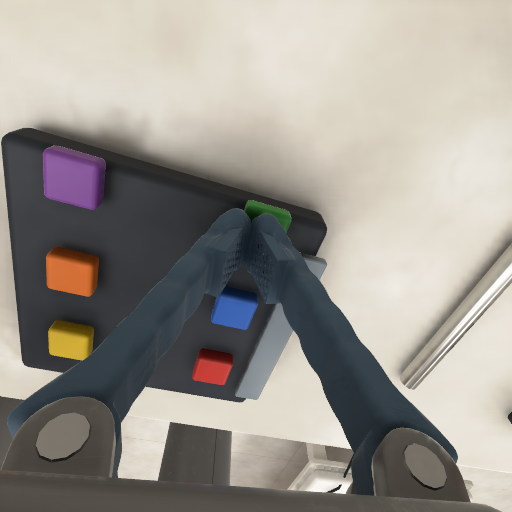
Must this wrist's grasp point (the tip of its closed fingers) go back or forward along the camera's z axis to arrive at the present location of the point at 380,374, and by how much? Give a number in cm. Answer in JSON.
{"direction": "back", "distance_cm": 8.2}

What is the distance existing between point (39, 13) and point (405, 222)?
23.1cm

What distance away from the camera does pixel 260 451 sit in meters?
2.115

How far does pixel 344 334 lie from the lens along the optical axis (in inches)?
4.24

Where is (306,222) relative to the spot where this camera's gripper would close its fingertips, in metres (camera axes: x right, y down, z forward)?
(0.034, -0.009, 0.009)

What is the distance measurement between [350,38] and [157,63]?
0.098 metres

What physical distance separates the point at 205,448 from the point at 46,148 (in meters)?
0.671

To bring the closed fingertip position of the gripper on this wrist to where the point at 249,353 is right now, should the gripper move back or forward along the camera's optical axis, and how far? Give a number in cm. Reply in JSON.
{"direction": "forward", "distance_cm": 6.4}

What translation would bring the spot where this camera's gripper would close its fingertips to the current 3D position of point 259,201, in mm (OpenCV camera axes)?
(7, -21, 9)

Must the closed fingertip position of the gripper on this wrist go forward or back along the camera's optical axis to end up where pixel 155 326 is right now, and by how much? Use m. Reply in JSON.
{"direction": "back", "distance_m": 0.081}

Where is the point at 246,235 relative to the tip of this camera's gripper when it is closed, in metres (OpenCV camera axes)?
(0.000, 0.000, -0.014)

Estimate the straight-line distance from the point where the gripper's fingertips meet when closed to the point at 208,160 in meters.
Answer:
0.053

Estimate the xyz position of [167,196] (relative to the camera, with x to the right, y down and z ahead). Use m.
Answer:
(-0.048, -0.032, 0.173)

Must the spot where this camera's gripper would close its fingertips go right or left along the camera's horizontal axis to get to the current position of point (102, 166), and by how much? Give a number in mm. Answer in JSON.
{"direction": "left", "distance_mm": 71}

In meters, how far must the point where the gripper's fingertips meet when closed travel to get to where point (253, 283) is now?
0.041

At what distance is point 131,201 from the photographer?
17.4 centimetres

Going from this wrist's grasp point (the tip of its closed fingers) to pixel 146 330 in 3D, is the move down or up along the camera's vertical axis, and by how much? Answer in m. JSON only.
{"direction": "down", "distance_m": 0.032}

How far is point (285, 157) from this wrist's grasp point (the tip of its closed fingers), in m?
0.054

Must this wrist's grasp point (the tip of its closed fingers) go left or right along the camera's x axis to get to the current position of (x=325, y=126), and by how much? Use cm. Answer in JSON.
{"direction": "right", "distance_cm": 4.4}

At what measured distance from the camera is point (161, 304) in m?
0.102
